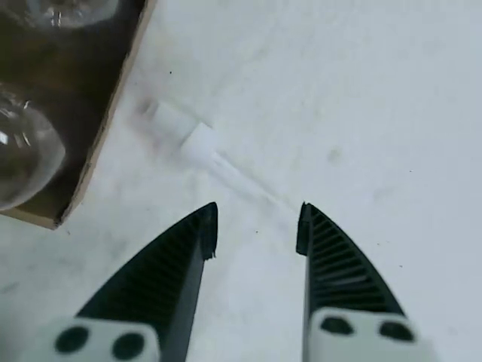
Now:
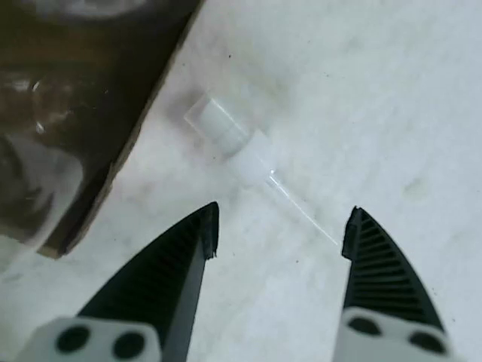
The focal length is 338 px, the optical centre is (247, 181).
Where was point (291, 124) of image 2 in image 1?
[227, 118]
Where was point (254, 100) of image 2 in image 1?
[195, 104]
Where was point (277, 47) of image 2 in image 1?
[205, 62]
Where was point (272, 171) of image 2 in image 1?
[218, 154]
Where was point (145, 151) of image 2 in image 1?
[114, 155]
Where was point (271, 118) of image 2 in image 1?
[211, 115]
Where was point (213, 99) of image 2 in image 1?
[162, 103]
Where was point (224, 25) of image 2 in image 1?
[162, 51]
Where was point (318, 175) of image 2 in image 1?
[256, 155]
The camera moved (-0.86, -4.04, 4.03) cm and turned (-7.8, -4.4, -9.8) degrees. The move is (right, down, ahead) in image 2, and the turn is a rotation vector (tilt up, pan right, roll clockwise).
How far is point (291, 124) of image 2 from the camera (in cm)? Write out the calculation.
In image 1: (227, 118)
Lens distortion: small
Corrected for the turn = (227, 118) rotated by (7.8, 4.4, 9.8) degrees = (268, 69)
Parallax in y = 69 - 124 = -55 px
Pixels from centre = 69 - 181 = -112 px
Depth = (focal length · move down - pixels from centre · move ahead) / parallax = (338 · (-4.04) - (-112) · 4.03) / (-55) = (-1365.52 - (-451.36)) / (-55) = -914.16 / (-55) = 16.6 cm
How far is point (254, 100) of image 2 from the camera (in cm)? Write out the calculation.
In image 1: (195, 104)
Lens distortion: small
Corrected for the turn = (195, 104) rotated by (7.8, 4.4, 9.8) degrees = (238, 49)
Parallax in y = 49 - 100 = -51 px
Pixels from centre = 49 - 181 = -132 px
Depth = (focal length · move down - pixels from centre · move ahead) / parallax = (338 · (-4.04) - (-132) · 4.03) / (-51) = (-1365.52 - (-531.96)) / (-51) = -833.56 / (-51) = 16.3 cm
